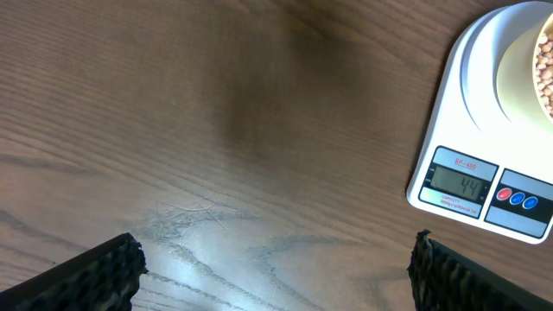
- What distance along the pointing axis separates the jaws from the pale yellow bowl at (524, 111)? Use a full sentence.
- To be level with the pale yellow bowl at (524, 111), the gripper must still advance 0.152m.
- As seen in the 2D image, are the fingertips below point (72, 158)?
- Yes.
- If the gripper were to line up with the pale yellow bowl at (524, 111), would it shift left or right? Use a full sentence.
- With the gripper as reference, the pale yellow bowl at (524, 111) sits to the right.
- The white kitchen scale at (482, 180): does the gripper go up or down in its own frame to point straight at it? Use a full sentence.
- To aim directly at the white kitchen scale at (482, 180), the end effector must shift, in its own frame, down.
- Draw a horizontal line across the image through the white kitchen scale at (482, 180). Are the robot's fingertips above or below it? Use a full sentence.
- The robot's fingertips appear below the white kitchen scale at (482, 180) in the image.
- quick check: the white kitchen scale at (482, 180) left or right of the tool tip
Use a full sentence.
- To line up with the white kitchen scale at (482, 180), the gripper must shift right.
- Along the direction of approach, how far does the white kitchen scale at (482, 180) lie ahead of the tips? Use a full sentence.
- Ignoring sideways offset, the white kitchen scale at (482, 180) is ahead of the fingertips along the gripper's pointing direction by 0.158m.
